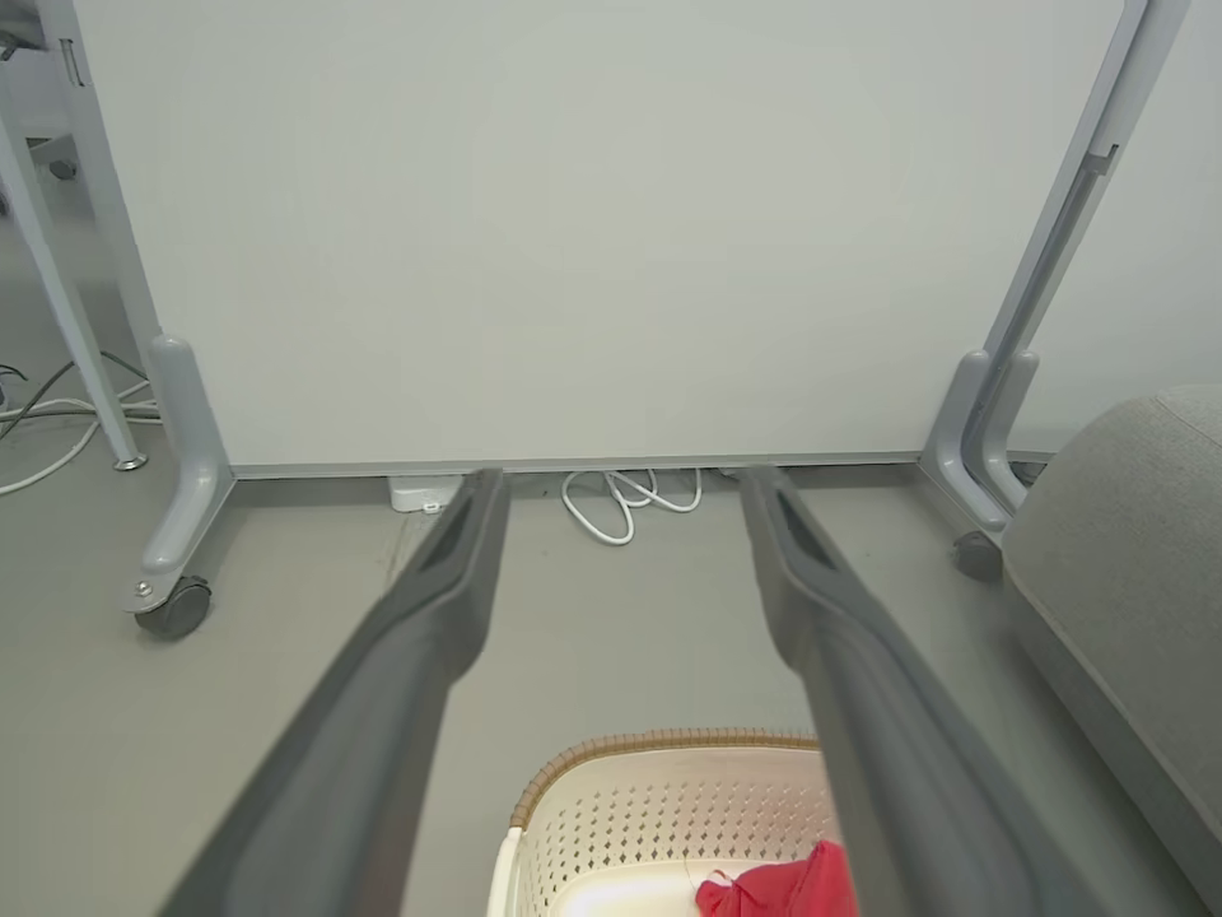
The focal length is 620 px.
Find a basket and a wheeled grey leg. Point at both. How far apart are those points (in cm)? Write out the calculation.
Basket: pixel (671, 806), depth ≈ 44.6 cm
Wheeled grey leg: pixel (155, 594), depth ≈ 58.2 cm
Offset in the image plane ≈ 50.4 cm
Depth offset = 58.2 − 44.6 = 13.6 cm
Distance = √(offset in the image plane² + depth offset²) = √(50.4² + 13.6²) = 52.2 cm
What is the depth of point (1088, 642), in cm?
54.3
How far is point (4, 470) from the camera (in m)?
0.789
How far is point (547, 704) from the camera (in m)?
0.598
